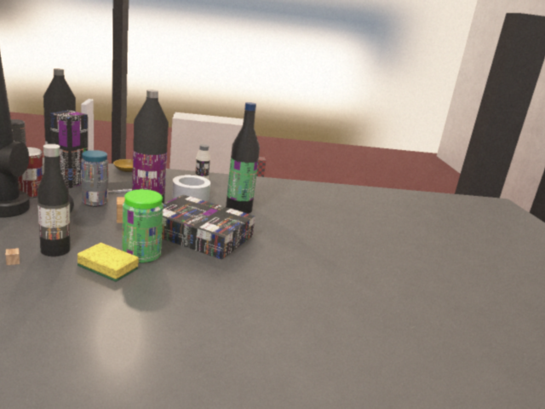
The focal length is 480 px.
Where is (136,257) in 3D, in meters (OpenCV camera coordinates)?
(-0.279, 0.109, 0.984)

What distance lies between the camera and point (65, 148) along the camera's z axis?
4.333 ft

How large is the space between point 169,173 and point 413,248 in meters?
0.799

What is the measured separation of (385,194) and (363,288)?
680 mm

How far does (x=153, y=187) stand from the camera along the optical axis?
4.141 feet

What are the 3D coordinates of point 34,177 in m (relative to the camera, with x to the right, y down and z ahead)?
(-0.623, -0.070, 1.241)

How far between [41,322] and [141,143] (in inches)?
21.71

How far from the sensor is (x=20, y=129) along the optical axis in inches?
56.79

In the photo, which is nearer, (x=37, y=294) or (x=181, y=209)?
(x=37, y=294)

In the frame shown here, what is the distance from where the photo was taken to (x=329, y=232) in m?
1.309

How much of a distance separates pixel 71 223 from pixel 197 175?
49.4 centimetres

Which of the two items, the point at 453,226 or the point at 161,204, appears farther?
the point at 453,226

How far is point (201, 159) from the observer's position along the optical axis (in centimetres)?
153.6

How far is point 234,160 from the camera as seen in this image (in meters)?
1.296

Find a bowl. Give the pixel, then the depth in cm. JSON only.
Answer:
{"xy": [124, 165], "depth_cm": 158.4}

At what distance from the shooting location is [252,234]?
1.215 metres

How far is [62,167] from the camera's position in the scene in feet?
4.413

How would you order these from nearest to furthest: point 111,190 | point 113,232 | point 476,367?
1. point 476,367
2. point 113,232
3. point 111,190

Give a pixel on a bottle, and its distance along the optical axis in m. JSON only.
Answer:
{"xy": [150, 146], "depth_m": 1.219}

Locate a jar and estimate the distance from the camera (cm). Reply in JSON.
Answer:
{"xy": [94, 178], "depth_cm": 122.6}
